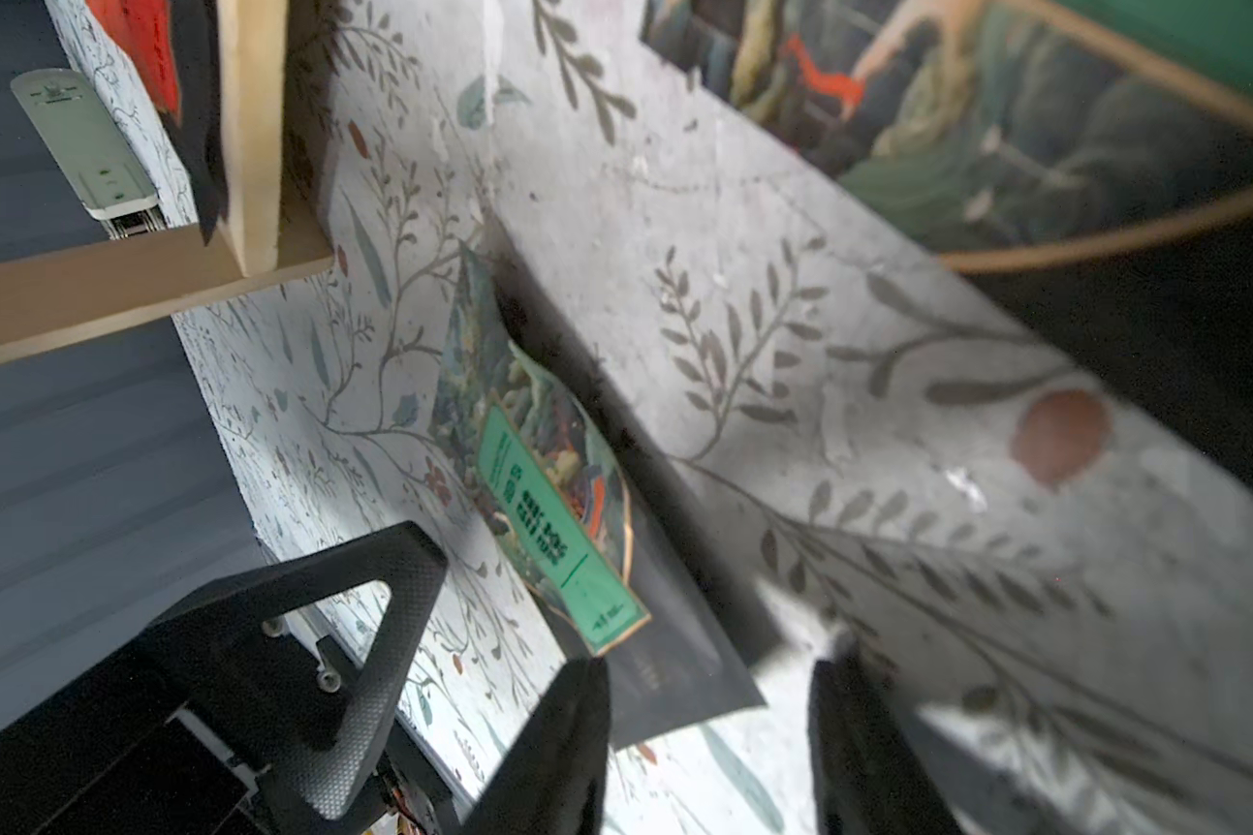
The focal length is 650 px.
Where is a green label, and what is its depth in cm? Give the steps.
Pixel: (604, 609)
Edges: (481, 441), (623, 637)
Apparent size = sqrt((623 - 481)**2 + (637 - 441)**2) = 242 px
Actual size ~ 4.9 cm
Depth = focal length * actual size / apparent size = 650 * 4.9 / 242 = 13.2 cm
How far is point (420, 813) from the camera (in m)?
0.36
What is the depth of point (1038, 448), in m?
0.06
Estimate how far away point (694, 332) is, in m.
0.09
